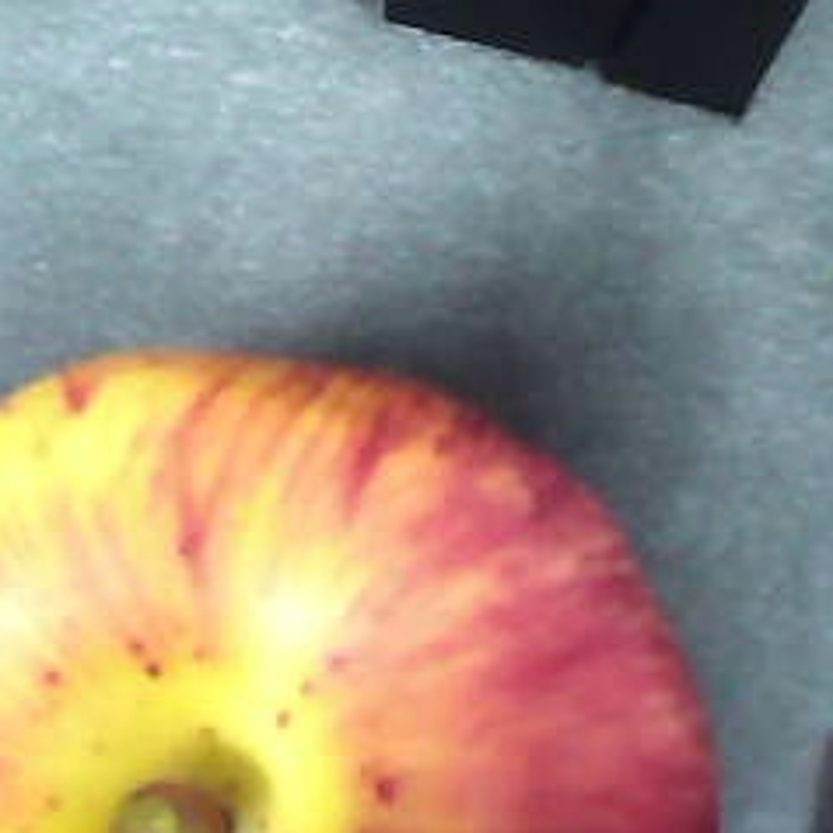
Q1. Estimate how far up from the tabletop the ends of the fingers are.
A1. 3.0 centimetres

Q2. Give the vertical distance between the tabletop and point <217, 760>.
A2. 6.3 centimetres

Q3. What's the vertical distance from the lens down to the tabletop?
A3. 16.7 centimetres

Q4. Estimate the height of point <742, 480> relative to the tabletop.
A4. 0.0 centimetres

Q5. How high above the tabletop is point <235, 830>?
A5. 6.0 centimetres

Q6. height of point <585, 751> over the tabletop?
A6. 6.6 centimetres

